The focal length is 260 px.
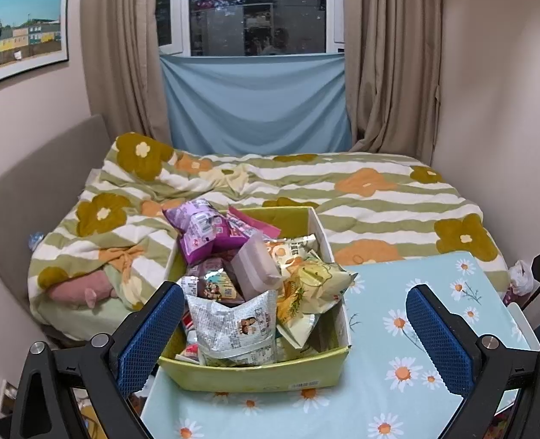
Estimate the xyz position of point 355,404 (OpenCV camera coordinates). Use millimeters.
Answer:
(120, 281, 313)

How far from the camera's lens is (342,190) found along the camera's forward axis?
1.155m

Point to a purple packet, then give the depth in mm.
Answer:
(201, 229), 401 mm

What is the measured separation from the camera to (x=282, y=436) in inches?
11.17

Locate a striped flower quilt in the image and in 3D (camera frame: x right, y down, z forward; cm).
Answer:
[340,199], at (29.5, -8.3, 107.8)

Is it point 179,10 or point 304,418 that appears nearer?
point 304,418

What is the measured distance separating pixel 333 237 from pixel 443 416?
27.72 inches

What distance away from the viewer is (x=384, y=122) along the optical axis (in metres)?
1.381

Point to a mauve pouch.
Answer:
[254,267]

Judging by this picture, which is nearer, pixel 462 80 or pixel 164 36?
pixel 462 80

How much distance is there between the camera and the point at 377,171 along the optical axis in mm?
1241

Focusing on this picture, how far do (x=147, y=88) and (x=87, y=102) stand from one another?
483 mm

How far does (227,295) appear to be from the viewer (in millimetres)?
368

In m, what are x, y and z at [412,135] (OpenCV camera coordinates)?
(0.907, -0.544, 1.462)

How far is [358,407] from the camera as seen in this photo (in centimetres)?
30.9

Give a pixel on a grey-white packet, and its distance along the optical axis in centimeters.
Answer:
(233, 328), 29.0 centimeters

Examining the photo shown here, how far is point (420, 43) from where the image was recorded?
3.659 feet

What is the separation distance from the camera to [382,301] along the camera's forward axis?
18.42 inches

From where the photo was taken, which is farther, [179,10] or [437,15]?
[179,10]

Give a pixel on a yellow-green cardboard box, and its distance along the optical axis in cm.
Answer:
(254,373), 27.6 cm

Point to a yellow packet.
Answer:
(319, 281)

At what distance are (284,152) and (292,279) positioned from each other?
1.459 m

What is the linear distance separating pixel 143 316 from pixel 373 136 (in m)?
1.595
